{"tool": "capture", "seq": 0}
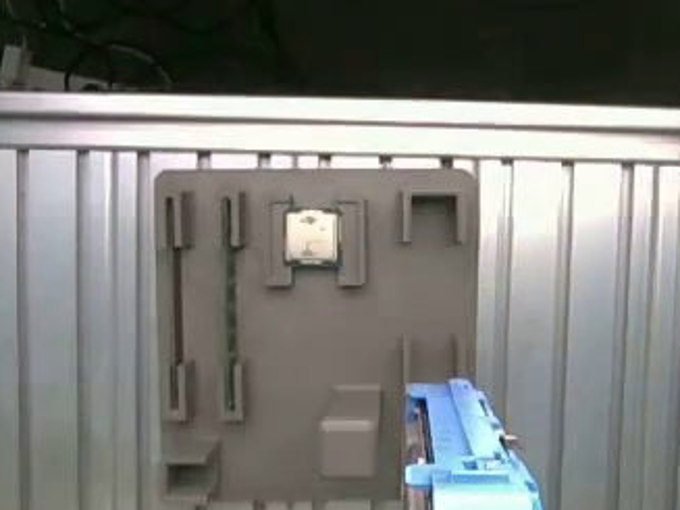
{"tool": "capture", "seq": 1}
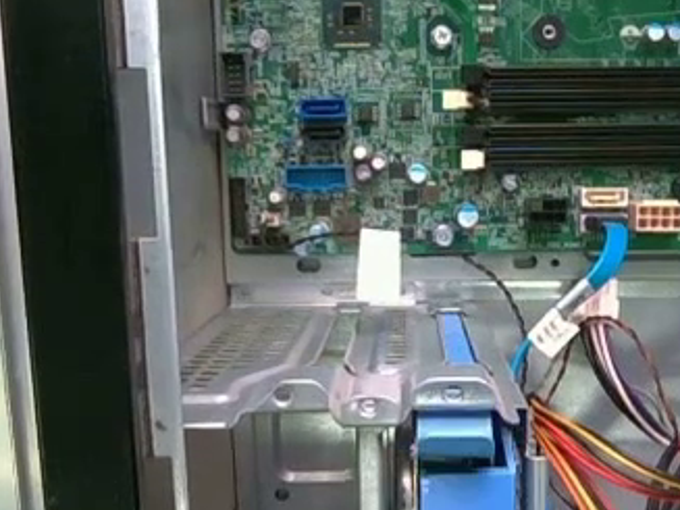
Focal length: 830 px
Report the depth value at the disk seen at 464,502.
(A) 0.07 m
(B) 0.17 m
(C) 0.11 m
B
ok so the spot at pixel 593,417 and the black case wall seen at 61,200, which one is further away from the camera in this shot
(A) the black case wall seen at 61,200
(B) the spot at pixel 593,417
B
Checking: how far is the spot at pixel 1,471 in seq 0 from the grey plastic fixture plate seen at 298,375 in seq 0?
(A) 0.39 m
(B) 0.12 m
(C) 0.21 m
C
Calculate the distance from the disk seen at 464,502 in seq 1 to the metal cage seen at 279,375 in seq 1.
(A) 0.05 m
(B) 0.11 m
A
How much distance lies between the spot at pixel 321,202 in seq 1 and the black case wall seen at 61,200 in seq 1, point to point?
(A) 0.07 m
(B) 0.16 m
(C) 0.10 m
B
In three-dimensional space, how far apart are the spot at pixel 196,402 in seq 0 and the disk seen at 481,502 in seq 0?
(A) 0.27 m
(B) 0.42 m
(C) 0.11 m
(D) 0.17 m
B
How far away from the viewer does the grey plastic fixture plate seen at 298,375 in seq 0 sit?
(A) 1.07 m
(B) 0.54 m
B
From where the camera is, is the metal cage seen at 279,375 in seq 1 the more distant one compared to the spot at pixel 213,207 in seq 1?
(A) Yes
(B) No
B
